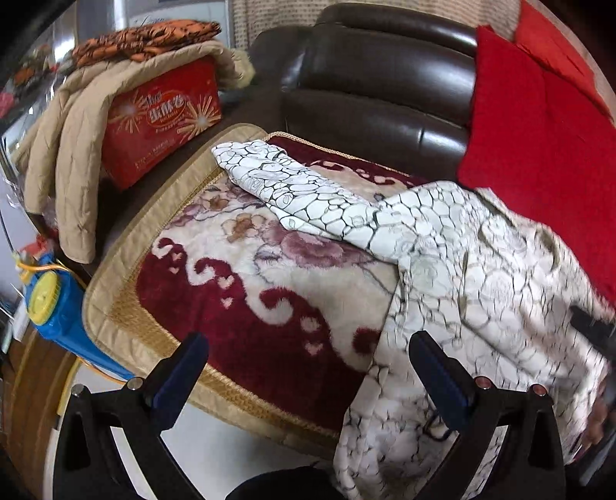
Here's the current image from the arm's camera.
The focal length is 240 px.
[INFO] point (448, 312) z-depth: 8.6 inches
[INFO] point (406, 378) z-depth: 7.9 inches
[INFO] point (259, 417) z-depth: 8.8 inches
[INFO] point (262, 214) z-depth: 15.0 inches
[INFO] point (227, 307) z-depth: 11.3 inches
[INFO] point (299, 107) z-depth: 22.0 inches
